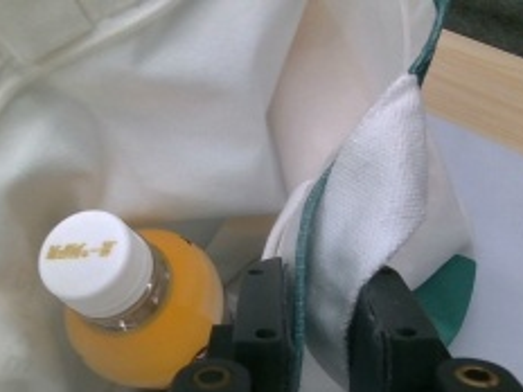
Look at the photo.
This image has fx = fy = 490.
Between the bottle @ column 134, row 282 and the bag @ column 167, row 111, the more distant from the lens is the bag.
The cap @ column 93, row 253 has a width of 3.2cm.
